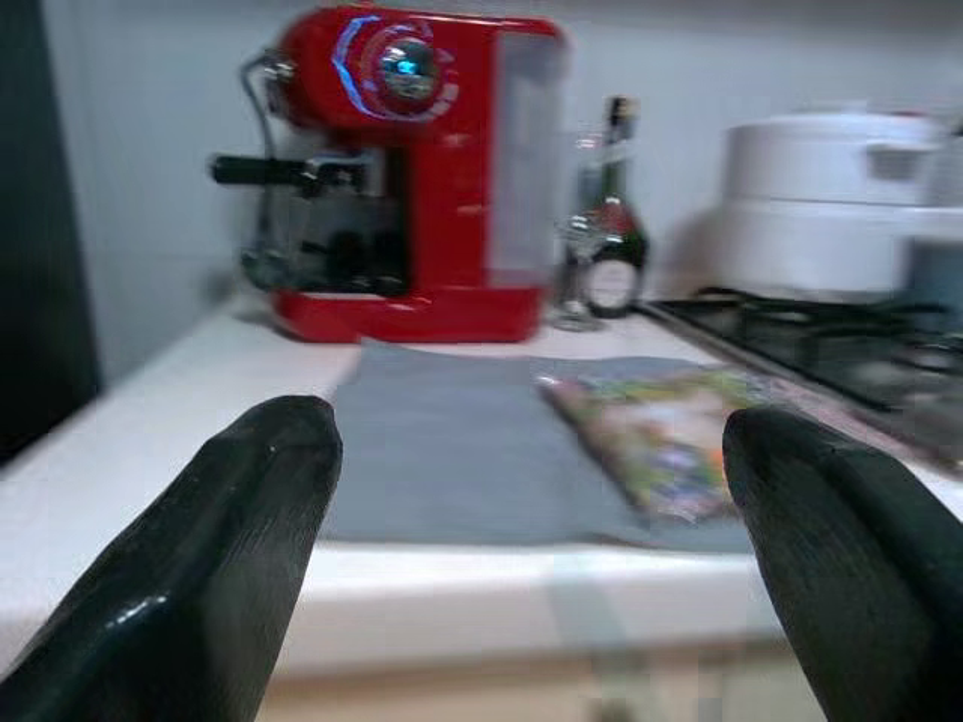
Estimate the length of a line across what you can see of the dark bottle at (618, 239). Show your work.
Actual size ≈ 23.3 cm
Edges: (609, 318), (634, 103)
Apparent size = √((634 - 609)² + (318 - 103)²) = 216 px
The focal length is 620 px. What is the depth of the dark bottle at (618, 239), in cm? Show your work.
Depth = focal length × actual size / apparent size = 620 × 23.3 / 216 = 66.9 cm
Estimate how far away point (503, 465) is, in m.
0.319
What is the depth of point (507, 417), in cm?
38.1
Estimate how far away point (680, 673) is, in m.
0.286
